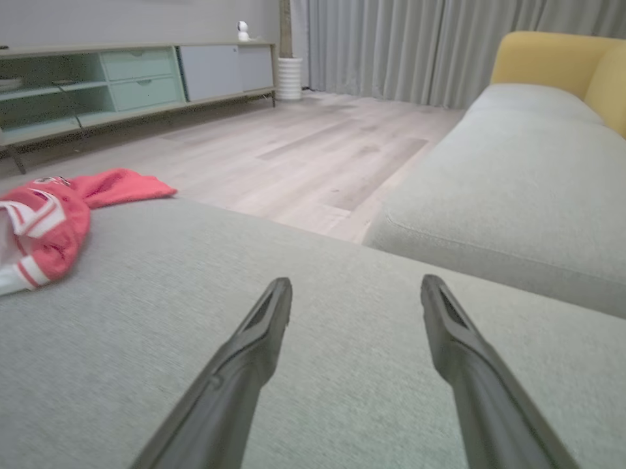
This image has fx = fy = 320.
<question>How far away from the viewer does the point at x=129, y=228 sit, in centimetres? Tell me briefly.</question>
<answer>From the lens, the point at x=129, y=228 is about 38.7 centimetres away.</answer>
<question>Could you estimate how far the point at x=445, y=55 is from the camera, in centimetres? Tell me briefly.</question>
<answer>Along the camera's viewing axis, the point at x=445, y=55 is 311.2 centimetres out.</answer>
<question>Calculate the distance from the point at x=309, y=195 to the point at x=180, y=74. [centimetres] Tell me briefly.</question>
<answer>Taking depth into account, the point at x=309, y=195 and the point at x=180, y=74 are 141.6 centimetres apart.</answer>
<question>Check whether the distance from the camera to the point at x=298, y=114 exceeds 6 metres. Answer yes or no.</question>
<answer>no</answer>
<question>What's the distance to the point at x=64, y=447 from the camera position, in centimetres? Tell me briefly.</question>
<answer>In camera coordinates, the point at x=64, y=447 has a depth of 17.1 centimetres.</answer>
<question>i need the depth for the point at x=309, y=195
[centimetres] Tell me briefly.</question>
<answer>The point at x=309, y=195 sits 138.7 centimetres from the camera.</answer>
